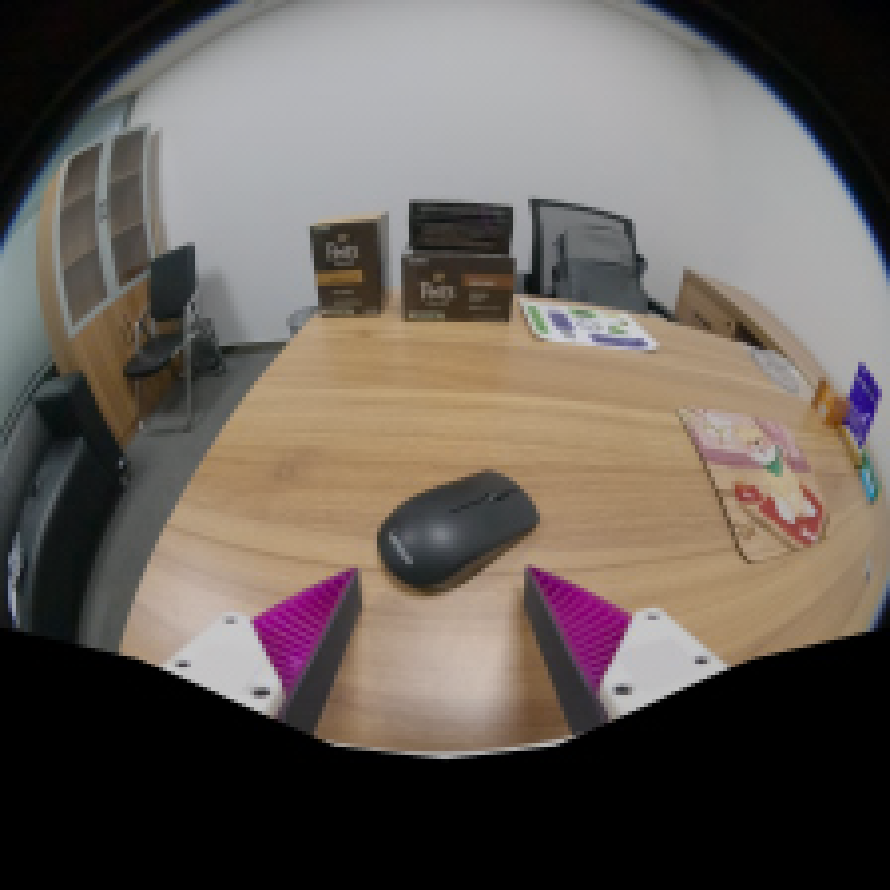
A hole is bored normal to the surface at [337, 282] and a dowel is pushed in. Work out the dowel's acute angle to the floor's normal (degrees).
89
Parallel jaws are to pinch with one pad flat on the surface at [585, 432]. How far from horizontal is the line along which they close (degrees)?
90
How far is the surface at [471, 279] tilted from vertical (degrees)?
1
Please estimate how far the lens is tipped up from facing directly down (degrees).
45
